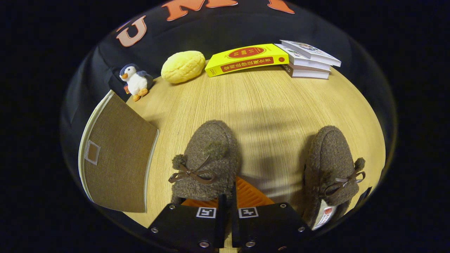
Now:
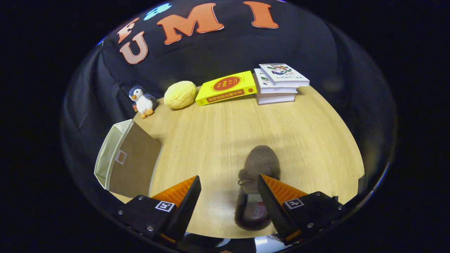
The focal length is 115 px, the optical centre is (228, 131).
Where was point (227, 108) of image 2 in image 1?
[251, 78]
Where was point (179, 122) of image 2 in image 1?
[181, 98]
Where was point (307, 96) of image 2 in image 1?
[338, 78]
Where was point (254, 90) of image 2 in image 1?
[286, 60]
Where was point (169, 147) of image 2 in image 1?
[168, 132]
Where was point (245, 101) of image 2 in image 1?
[273, 72]
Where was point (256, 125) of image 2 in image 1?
[298, 101]
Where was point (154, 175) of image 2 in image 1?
[147, 177]
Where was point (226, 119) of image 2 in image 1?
[254, 90]
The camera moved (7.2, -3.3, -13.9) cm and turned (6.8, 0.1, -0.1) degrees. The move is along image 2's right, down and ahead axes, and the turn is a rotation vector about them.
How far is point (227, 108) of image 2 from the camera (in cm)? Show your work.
Same point in image 1: (251, 78)
Lens distortion: too large to triangulate
Depth by eye ≈ 45.5 cm
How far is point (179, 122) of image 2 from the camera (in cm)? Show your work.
Same point in image 1: (181, 98)
Lens distortion: too large to triangulate
Depth by eye ≈ 46.8 cm
